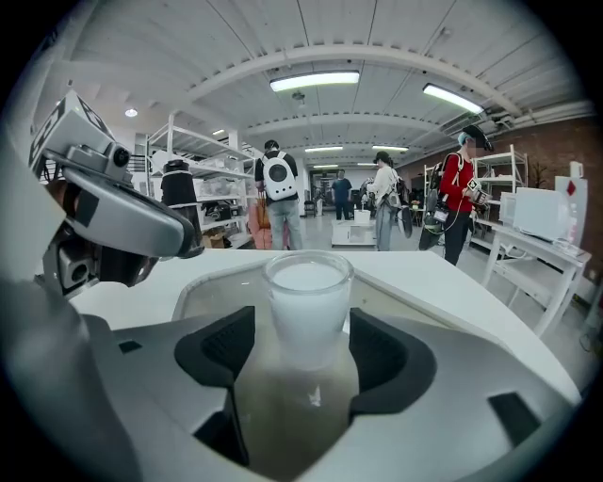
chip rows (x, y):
can't see any chip rows
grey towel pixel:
grey towel not visible
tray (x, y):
<207, 281>
